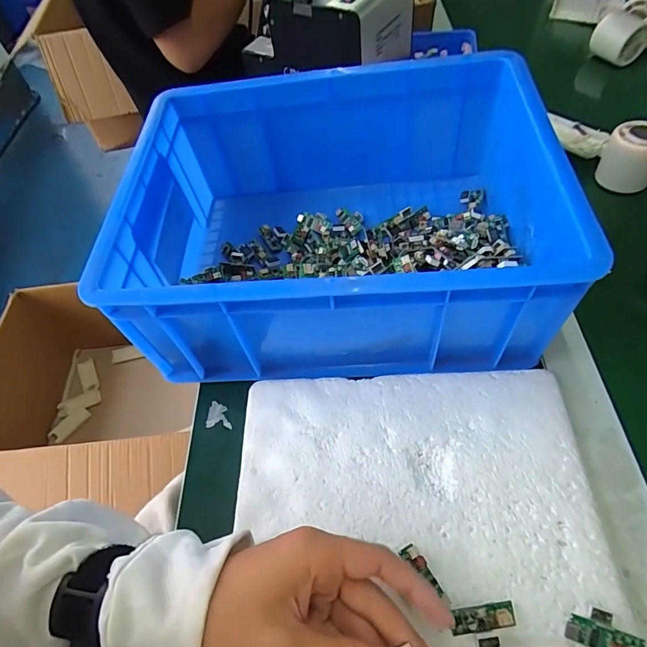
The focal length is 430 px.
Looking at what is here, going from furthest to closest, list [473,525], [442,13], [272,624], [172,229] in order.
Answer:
[442,13], [172,229], [473,525], [272,624]

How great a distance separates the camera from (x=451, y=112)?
42.4cm

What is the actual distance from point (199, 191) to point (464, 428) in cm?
36.3

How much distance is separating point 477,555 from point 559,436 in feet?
0.35

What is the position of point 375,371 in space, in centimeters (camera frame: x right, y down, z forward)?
(4.5, 4.2, 36.6)

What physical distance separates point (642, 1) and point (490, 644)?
0.83 m

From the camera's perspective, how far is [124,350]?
3.983 ft

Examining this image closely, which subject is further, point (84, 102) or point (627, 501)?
point (84, 102)

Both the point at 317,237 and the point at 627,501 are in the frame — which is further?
the point at 317,237

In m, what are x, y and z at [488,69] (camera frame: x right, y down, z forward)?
(0.148, -0.226, 0.387)

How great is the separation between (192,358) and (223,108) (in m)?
0.24

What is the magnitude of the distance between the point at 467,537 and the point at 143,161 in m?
0.38

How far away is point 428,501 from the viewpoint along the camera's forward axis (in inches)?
11.63

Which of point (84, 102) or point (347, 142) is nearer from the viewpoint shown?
point (347, 142)

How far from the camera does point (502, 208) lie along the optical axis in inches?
16.34

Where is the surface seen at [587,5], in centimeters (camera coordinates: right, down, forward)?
(42.2, -50.8, 69.3)

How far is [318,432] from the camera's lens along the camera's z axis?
1.091 feet

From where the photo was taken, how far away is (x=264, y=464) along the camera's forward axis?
324 mm

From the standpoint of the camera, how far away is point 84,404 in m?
1.11

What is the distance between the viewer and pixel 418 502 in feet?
0.97

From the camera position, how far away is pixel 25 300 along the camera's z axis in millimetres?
1029

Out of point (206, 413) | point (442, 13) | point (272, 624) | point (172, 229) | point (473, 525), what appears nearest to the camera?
point (272, 624)
